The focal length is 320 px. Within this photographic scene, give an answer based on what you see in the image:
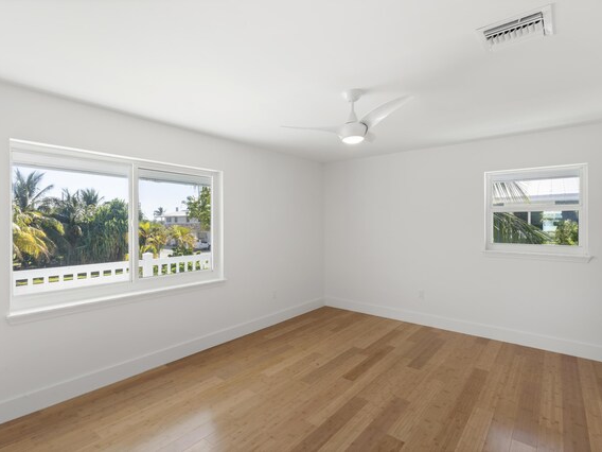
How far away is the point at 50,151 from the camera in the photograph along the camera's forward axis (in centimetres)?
274

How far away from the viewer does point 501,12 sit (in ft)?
5.26

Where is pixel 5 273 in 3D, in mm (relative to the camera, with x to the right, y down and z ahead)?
(-2207, 353, 2428)

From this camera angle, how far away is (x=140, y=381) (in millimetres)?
3002

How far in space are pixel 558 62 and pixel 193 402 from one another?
360 cm

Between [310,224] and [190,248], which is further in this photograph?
[310,224]

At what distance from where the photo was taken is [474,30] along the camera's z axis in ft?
5.74

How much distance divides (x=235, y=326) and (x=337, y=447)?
7.48 feet

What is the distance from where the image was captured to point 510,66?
7.09 feet

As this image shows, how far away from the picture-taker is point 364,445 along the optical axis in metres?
2.14

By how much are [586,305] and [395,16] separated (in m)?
3.73

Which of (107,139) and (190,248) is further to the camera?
(190,248)

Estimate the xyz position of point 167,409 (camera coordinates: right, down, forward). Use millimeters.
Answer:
(-1047, 1437, 2549)

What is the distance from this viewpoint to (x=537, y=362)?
11.1 ft

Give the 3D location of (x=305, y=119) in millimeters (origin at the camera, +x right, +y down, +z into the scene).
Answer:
(46, -1061, 3229)

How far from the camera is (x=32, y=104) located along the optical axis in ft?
8.32

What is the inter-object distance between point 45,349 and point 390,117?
3.63 meters

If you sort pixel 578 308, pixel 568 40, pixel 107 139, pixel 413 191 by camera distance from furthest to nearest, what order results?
1. pixel 413 191
2. pixel 578 308
3. pixel 107 139
4. pixel 568 40

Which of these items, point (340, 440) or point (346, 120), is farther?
point (346, 120)

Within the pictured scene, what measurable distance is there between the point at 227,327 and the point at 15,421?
204cm

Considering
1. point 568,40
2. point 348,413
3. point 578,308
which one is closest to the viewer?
point 568,40

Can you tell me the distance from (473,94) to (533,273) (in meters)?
2.39

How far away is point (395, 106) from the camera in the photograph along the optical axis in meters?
2.19
